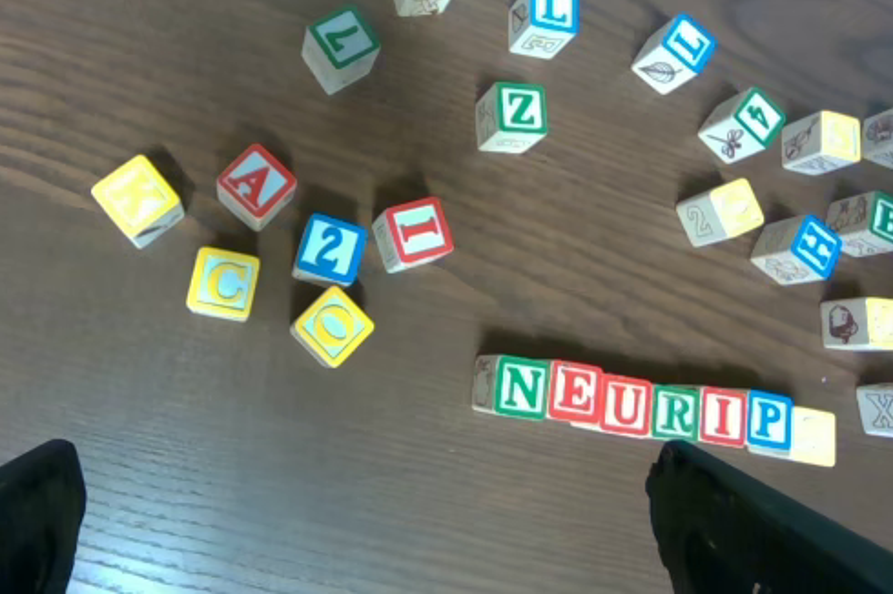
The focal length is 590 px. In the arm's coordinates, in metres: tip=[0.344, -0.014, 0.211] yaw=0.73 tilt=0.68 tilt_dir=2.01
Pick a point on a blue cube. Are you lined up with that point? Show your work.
Blue cube: pixel (328, 250)
Spot straight below the gripper: (262, 410)
Offset right in the picture ≈ 0.028 m
Offset up in the picture ≈ 0.079 m
Picture right, in the arm's axes = (cos(yaw), sin(yaw)) = (cos(0.73), sin(0.73)) = (0.745, 0.667)
Picture up, in the arm's axes = (-sin(yaw), cos(yaw)) = (-0.667, 0.745)
Move = offset right · picture right + offset up · picture up = 0.028 · (0.745, 0.667) + 0.079 · (-0.667, 0.745) = (-0.032, 0.078) m
New position = tip + move = (0.344, -0.014) + (-0.032, 0.078) = (0.312, 0.064) m
Length of the move = √((-0.032)² + 0.078²) = 0.084 m
Lined up (within 0.02 m)? 0.084 ≥ 0.02, so no
